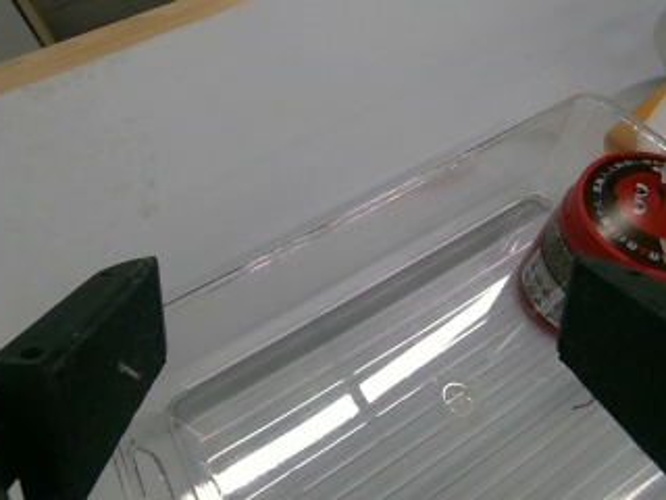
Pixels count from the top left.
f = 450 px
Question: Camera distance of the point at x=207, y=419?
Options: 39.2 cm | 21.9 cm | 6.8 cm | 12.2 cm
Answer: 21.9 cm

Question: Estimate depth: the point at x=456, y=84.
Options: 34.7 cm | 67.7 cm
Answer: 34.7 cm

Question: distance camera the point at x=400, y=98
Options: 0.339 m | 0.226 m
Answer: 0.339 m

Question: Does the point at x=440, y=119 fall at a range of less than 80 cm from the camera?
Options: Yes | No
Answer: Yes

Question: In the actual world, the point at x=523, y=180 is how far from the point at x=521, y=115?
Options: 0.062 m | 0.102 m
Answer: 0.062 m

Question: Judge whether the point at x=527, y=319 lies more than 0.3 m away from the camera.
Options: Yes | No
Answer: No

